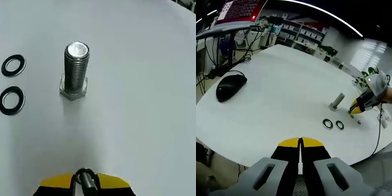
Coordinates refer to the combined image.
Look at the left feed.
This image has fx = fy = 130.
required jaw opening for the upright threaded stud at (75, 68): 1.8 cm
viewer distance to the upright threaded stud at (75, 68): 10.2 cm
